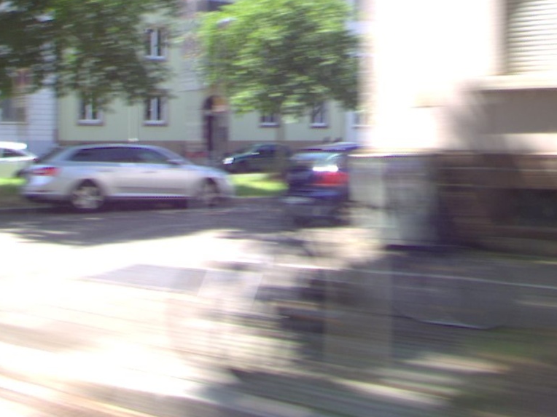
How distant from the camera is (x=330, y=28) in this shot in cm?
2192

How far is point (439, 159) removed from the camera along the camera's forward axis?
335 inches

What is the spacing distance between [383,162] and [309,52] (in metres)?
14.3

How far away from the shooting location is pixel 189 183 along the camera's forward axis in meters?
16.2

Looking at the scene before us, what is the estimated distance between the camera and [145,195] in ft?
51.4

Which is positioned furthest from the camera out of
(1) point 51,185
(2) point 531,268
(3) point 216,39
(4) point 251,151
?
(4) point 251,151

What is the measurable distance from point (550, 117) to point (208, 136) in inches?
1309

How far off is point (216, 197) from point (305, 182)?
16.6ft

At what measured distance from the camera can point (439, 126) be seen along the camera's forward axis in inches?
336

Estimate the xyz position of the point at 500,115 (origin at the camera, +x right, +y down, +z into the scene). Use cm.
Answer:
(255, -103, 818)

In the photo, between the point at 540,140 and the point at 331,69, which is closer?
the point at 540,140

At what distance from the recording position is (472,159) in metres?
8.29

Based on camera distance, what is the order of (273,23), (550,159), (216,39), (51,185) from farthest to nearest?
(216,39) > (273,23) > (51,185) > (550,159)

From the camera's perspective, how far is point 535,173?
313 inches

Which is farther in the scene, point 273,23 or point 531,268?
point 273,23

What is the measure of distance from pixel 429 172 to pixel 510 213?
100cm

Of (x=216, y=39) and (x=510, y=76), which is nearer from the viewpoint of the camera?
(x=510, y=76)

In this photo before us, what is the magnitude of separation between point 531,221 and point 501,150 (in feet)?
2.74

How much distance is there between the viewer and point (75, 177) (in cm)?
1490

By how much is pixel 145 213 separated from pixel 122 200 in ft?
3.26

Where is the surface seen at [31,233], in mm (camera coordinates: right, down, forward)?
(-4020, 386, 11699)

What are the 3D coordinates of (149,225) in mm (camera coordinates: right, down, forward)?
(-2320, 283, 12878)

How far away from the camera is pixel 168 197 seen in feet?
52.4
